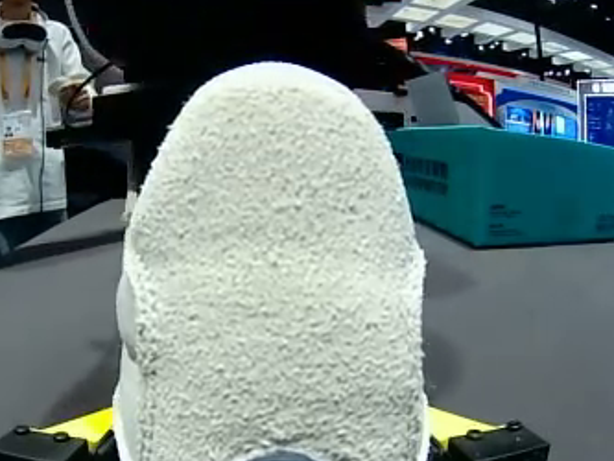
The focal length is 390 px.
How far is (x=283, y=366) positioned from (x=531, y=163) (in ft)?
1.511

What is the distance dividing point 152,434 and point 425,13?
7495 mm

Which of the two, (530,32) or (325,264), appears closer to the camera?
(325,264)

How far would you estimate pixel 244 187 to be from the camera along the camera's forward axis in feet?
0.220

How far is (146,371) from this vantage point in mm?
60

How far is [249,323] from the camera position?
0.203 ft

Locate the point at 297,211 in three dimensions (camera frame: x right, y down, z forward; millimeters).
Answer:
(-2, -3, 67)

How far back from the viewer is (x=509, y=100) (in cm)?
612.2

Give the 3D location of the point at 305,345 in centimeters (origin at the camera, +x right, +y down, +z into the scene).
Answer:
(0.0, 1.9, 6.2)

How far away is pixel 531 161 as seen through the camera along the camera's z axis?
413 millimetres

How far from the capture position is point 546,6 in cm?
496.6

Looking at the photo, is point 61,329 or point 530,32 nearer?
point 61,329

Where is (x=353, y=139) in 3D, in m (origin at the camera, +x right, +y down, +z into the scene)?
(0.009, -0.017, 0.072)

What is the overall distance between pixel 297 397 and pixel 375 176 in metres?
0.041

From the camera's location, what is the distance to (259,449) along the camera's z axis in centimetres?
5.5

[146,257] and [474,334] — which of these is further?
[474,334]

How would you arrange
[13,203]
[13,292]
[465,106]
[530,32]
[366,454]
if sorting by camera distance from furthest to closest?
[530,32] → [465,106] → [13,203] → [13,292] → [366,454]

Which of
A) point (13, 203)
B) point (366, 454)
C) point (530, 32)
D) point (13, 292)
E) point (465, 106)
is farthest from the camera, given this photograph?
point (530, 32)

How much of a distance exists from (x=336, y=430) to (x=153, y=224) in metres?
0.048

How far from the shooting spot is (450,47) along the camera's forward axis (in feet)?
20.164

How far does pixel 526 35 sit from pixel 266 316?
810.9cm

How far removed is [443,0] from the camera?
19.303 feet

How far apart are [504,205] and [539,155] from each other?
0.081 meters
